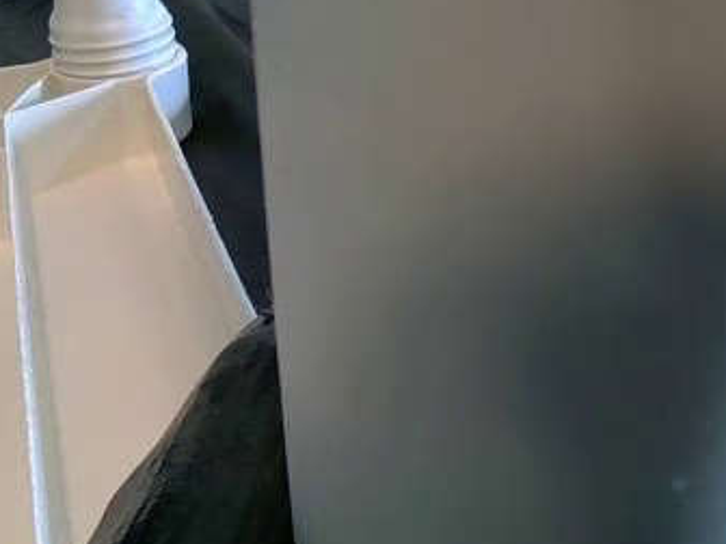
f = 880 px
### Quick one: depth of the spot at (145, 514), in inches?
I'd estimate 2.5 in.

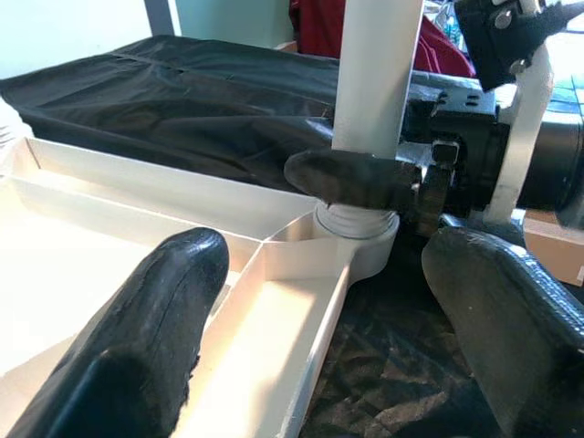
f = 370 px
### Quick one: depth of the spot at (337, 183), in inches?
I'd estimate 6.8 in.

